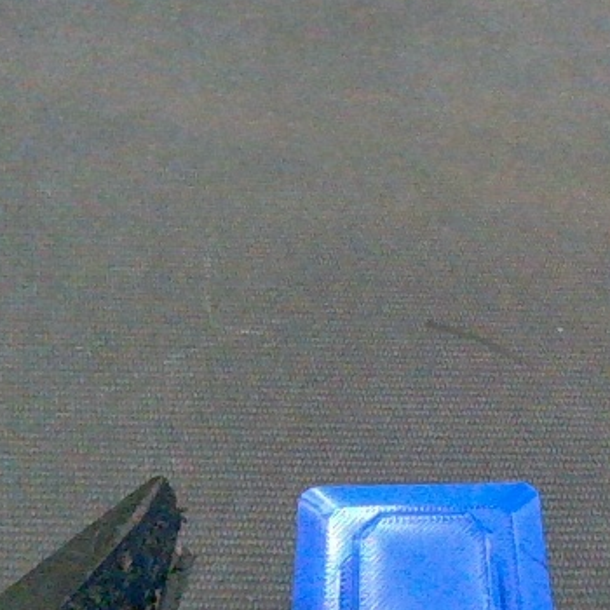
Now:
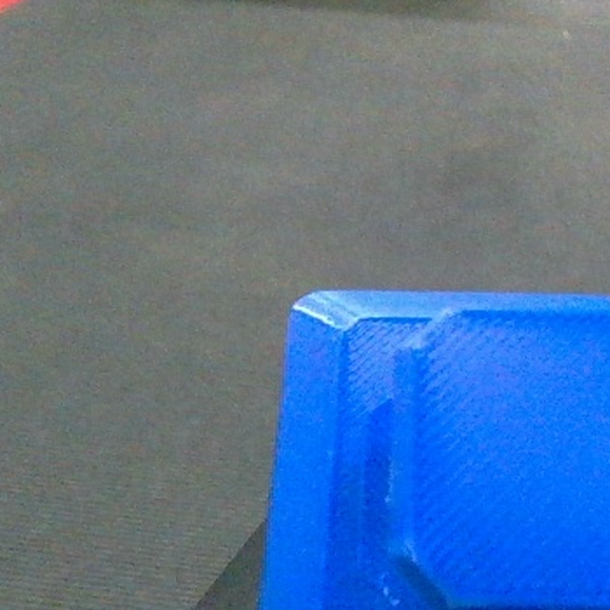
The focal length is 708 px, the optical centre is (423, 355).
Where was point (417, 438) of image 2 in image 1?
moved
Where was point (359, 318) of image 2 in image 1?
moved
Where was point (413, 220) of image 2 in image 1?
[295, 19]
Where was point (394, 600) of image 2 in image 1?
moved
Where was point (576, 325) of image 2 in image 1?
moved
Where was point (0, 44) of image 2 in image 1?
out of view
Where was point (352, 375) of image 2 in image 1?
moved
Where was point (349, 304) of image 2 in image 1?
moved
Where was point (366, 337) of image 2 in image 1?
moved
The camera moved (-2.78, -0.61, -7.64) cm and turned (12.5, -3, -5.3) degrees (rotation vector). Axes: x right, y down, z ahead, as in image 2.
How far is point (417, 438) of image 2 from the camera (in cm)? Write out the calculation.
Match in image 1: it moved, so can't triangulate
Depth by eye ≈ 6.1 cm
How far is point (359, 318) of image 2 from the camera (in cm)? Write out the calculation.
Match in image 1: it moved, so can't triangulate
Depth by eye ≈ 6.8 cm
